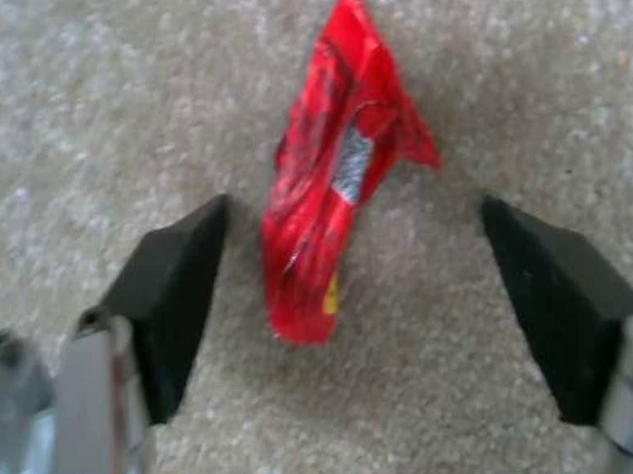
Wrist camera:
<question>How far from the camera would you say the crumpled red wrapper at pixel (x=336, y=191) is?</question>
<answer>129 millimetres</answer>
<question>what is distance between the spot at pixel (x=500, y=305) and the spot at pixel (x=614, y=138)</question>
<answer>61 millimetres</answer>
<question>Of the two, the spot at pixel (x=176, y=318) and the spot at pixel (x=500, y=305), which is closest to the camera?</question>
<answer>the spot at pixel (x=176, y=318)</answer>
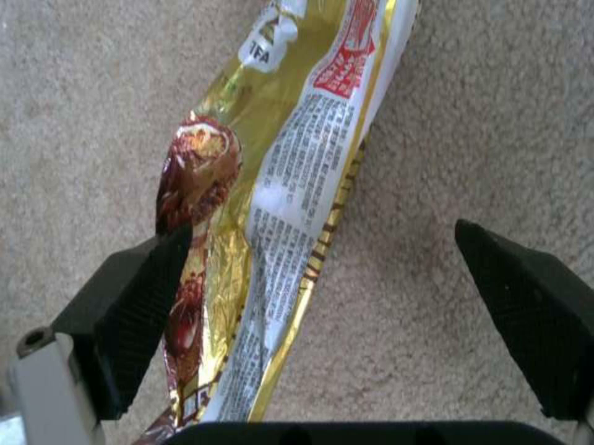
<question>How far from the camera would you say the gold-and-white snack wrapper at pixel (x=291, y=186) is?</question>
<answer>123 millimetres</answer>
<question>what is distance between the spot at pixel (x=426, y=258) and the gold-and-white snack wrapper at pixel (x=291, y=186)</question>
<answer>63 millimetres</answer>
<question>Of the two, the spot at pixel (x=497, y=199) and the spot at pixel (x=289, y=395), which is closest to the camera?</question>
<answer>the spot at pixel (x=497, y=199)</answer>
